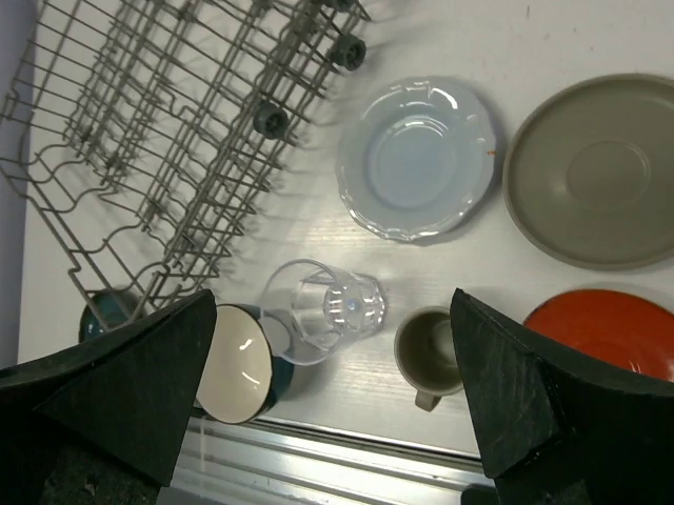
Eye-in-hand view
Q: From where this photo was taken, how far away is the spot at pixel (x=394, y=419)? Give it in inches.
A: 15.0
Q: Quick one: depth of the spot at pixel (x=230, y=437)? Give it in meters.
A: 0.471
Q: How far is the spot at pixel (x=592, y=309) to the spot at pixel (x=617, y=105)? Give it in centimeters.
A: 15.4
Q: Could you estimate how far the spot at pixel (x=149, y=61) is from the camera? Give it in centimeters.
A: 59.4
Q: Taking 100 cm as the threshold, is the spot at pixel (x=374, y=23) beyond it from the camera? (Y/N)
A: N
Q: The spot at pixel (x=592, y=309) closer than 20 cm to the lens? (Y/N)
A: N
